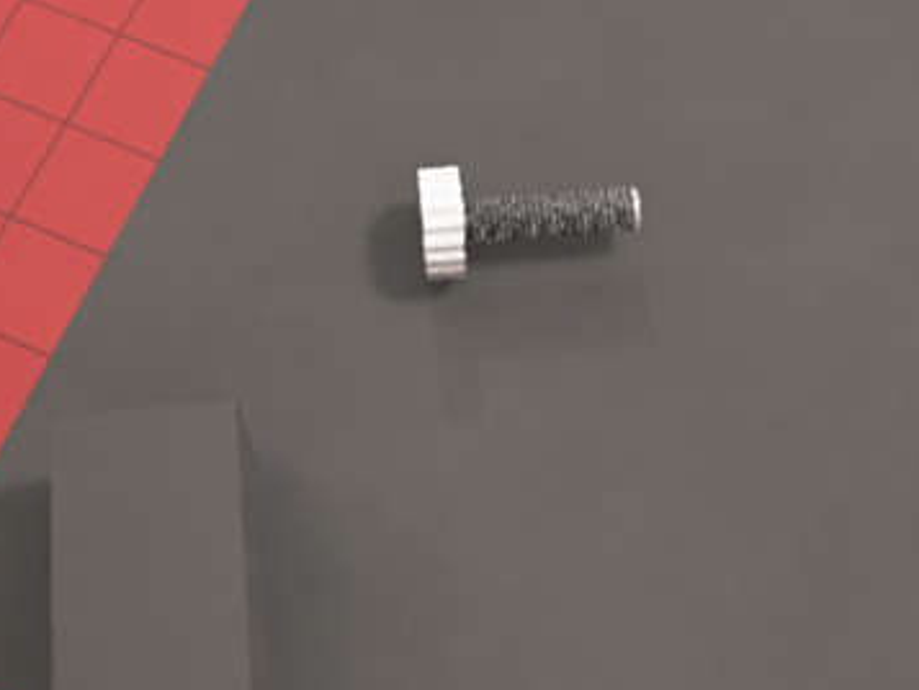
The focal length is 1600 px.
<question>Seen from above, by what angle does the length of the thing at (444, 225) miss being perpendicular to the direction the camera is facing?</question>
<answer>5°</answer>
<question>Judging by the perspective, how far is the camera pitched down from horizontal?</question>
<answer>69°</answer>
